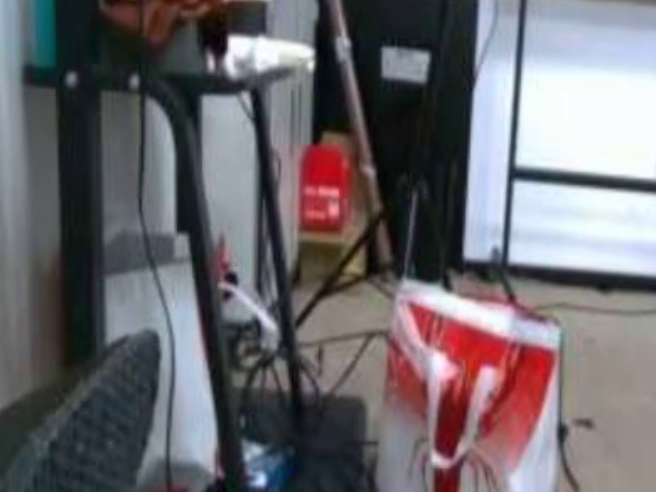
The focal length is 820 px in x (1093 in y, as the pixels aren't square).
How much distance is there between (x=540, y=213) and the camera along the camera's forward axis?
9.792 feet

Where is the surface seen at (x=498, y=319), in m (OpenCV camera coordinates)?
(0.278, 0.092, 1.312)

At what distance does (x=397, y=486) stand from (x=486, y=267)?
1701 mm

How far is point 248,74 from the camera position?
1.085 meters

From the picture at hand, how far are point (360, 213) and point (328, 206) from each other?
278mm

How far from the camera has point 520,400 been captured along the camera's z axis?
1273 mm

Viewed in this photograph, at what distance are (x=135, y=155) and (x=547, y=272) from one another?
2.019 metres

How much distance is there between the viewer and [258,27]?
118.7 cm

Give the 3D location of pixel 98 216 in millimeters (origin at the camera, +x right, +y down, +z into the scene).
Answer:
(-279, -24, 1051)

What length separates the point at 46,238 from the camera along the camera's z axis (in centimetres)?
115.3

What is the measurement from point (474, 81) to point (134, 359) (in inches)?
112.31

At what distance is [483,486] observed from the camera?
4.284 feet

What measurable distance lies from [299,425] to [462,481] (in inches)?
13.29

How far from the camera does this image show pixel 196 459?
1.190 m

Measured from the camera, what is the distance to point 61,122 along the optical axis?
101.8 centimetres

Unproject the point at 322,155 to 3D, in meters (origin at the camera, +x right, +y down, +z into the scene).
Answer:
(-0.011, -0.214, 2.734)

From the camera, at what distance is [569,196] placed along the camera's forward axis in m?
2.958
